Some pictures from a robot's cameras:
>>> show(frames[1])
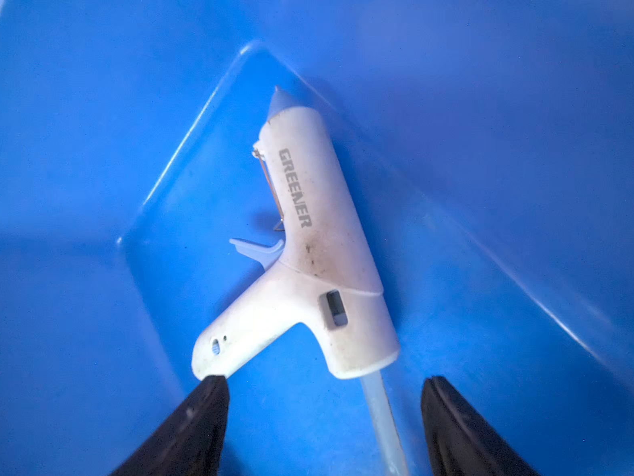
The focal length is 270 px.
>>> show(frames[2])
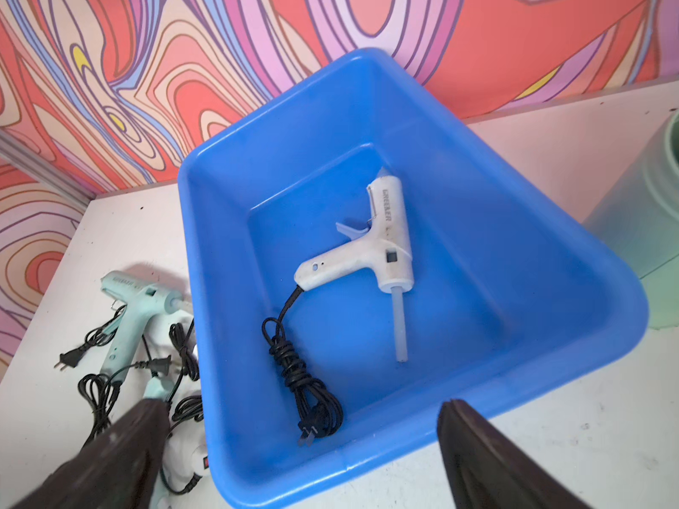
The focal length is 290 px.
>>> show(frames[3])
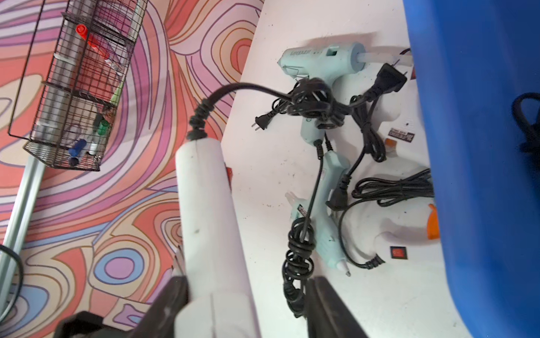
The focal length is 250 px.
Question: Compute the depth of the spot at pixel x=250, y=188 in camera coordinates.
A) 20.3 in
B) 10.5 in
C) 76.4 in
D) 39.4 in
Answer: A) 20.3 in

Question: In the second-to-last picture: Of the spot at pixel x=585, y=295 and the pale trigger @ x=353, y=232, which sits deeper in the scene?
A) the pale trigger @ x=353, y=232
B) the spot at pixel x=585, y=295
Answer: A) the pale trigger @ x=353, y=232

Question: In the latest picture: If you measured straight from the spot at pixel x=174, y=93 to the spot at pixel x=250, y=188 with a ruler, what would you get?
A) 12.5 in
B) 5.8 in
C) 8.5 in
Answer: A) 12.5 in

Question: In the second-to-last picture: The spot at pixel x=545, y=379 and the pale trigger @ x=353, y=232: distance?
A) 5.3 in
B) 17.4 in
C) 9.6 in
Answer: C) 9.6 in

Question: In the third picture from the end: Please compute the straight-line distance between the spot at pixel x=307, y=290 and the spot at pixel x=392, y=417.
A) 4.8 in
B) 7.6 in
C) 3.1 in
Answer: C) 3.1 in

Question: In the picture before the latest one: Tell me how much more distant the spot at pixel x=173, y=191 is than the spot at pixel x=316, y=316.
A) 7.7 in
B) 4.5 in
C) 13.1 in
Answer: A) 7.7 in

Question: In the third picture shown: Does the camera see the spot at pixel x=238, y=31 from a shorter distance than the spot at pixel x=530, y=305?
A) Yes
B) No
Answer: B) No

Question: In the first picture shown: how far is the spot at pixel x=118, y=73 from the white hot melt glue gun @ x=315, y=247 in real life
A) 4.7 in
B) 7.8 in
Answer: B) 7.8 in

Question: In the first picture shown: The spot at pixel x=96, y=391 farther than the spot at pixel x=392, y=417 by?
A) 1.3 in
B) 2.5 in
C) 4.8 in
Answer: B) 2.5 in

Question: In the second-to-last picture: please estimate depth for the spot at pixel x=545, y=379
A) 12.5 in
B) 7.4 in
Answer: B) 7.4 in

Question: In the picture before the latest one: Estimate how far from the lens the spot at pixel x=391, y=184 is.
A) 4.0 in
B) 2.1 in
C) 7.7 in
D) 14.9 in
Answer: D) 14.9 in

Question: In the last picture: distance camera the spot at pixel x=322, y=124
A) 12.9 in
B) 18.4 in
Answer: A) 12.9 in

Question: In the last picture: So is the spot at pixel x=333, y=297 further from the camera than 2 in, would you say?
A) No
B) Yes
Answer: B) Yes

